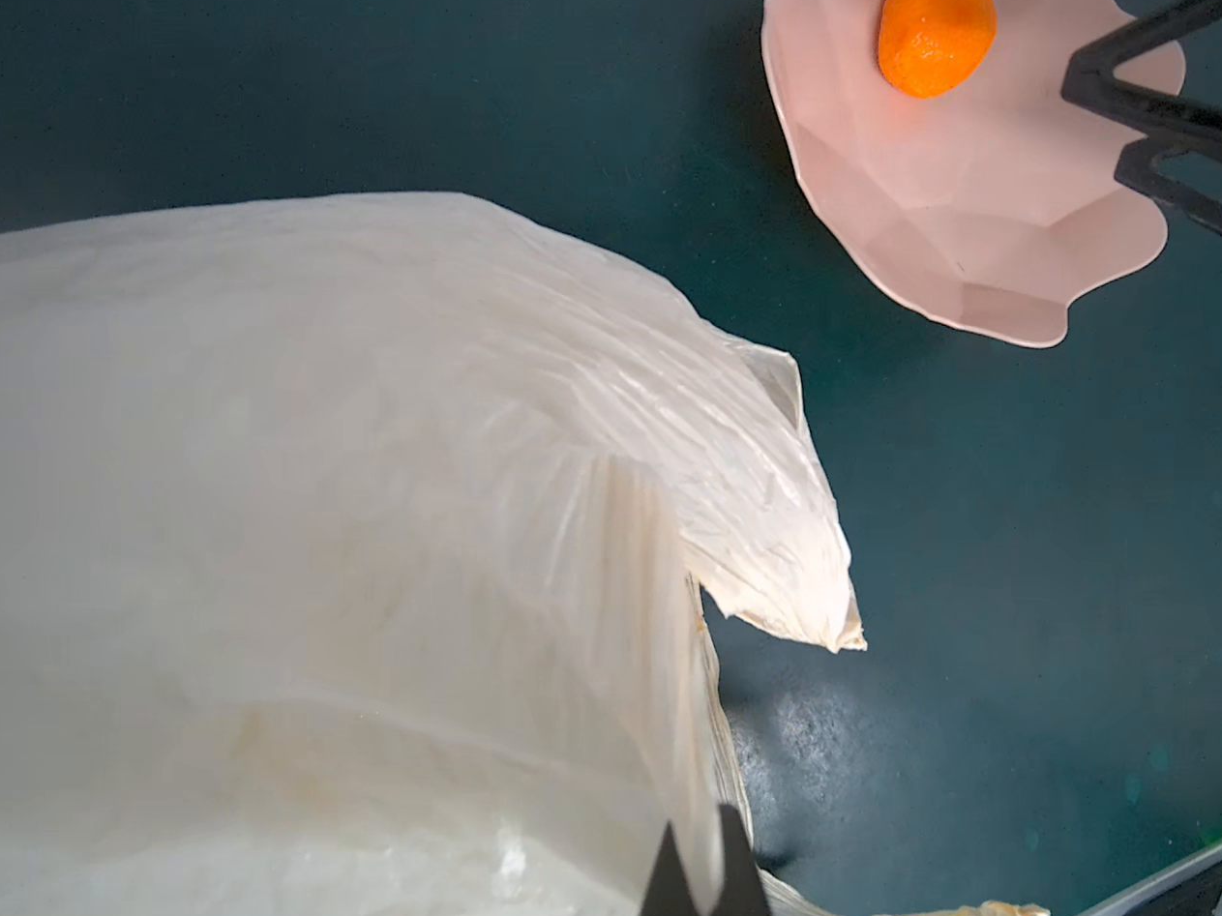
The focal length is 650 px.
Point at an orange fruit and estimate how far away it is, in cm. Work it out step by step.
Position in the image: (938, 26)
Opposite edges: (884, 3), (985, 53)
Size in the image = √((985 - 884)² + (53 - 3)²) = 113 px
Real size ≈ 5.5 cm
Distance = focal length × real size / size in the image = 650 × 5.5 / 113 = 31.6 cm
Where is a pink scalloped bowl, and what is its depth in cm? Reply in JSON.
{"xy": [970, 195], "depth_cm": 36.0}
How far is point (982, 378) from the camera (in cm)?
37.7
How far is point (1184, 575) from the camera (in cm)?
42.9
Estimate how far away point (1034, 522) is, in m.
0.390
